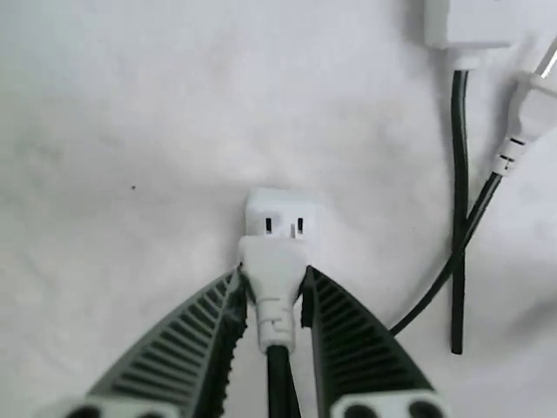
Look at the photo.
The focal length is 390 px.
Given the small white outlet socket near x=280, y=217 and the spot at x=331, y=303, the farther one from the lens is the small white outlet socket near x=280, y=217.
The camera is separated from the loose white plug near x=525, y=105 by 5.6 inches.
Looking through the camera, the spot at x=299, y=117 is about 6.0 inches away.
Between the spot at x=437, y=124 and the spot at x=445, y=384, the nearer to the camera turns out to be the spot at x=437, y=124.
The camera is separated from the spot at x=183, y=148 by 6.3 inches.
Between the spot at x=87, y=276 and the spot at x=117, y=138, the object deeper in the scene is the spot at x=87, y=276.
